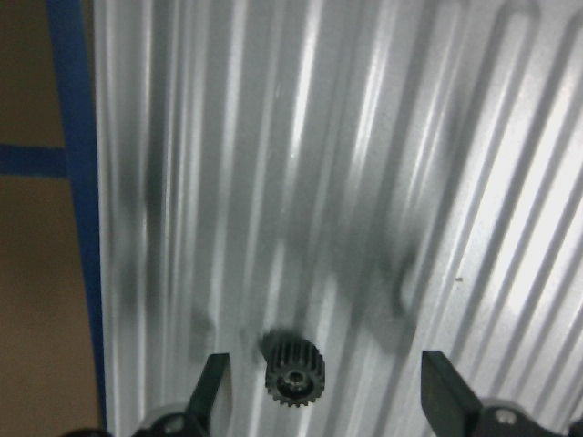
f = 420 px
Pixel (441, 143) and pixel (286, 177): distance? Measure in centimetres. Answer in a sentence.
Going straight from pixel (441, 143) to pixel (286, 177) covers 4.9 cm.
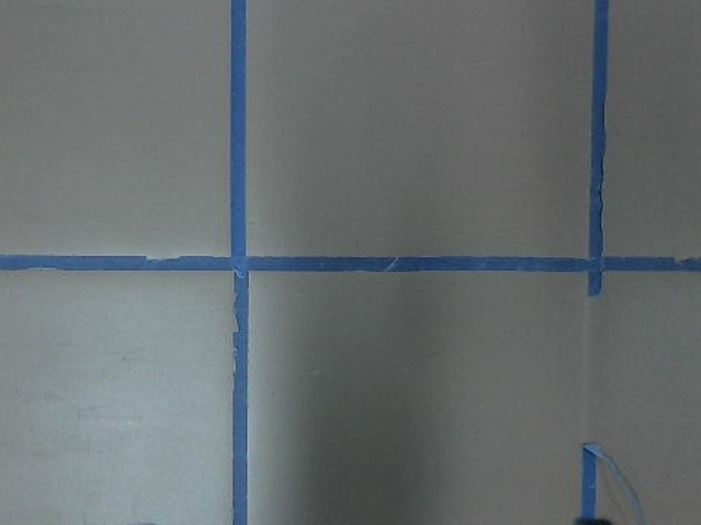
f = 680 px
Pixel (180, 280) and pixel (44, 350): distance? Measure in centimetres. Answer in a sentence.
Going straight from pixel (180, 280) to pixel (44, 350) covers 10.4 cm.
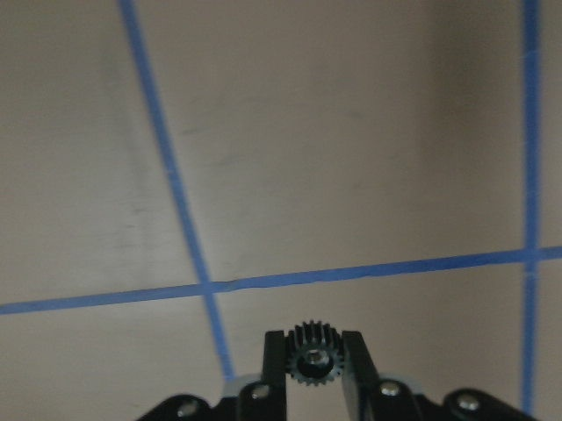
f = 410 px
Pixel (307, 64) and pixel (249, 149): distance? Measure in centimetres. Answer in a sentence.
Going straight from pixel (307, 64) to pixel (249, 149) covers 6.7 cm.
